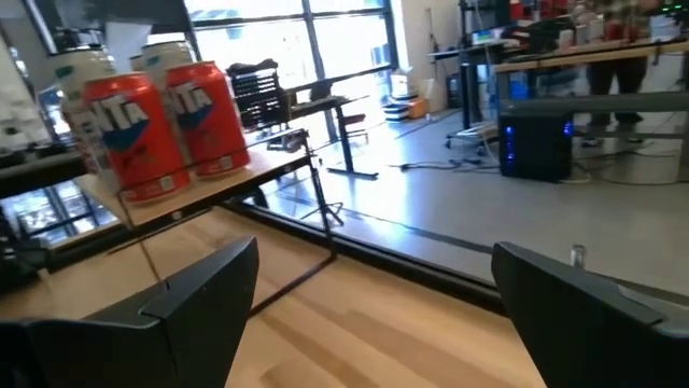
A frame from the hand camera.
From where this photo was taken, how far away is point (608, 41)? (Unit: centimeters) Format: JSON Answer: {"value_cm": 238.5}
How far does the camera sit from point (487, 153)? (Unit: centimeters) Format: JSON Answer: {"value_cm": 367.1}
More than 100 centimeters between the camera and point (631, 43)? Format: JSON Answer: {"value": true}
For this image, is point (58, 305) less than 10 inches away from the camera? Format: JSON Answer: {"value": false}
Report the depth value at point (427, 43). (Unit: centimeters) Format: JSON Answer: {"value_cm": 533.6}
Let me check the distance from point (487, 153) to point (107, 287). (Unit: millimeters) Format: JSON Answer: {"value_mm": 3689}
